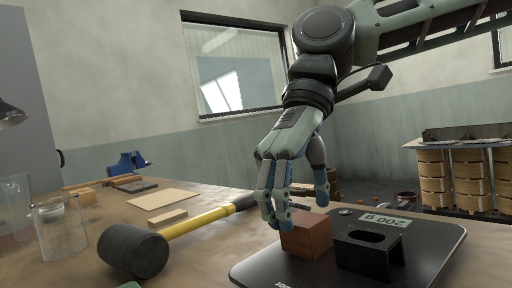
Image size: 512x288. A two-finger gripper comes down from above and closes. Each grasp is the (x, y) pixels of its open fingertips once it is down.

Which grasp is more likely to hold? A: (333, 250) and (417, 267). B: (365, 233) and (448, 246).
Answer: A

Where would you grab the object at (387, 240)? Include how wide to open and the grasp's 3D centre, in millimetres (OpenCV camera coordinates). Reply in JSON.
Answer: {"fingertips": [[329, 269], [411, 252]], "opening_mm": 78, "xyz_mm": [106, 107, 251]}

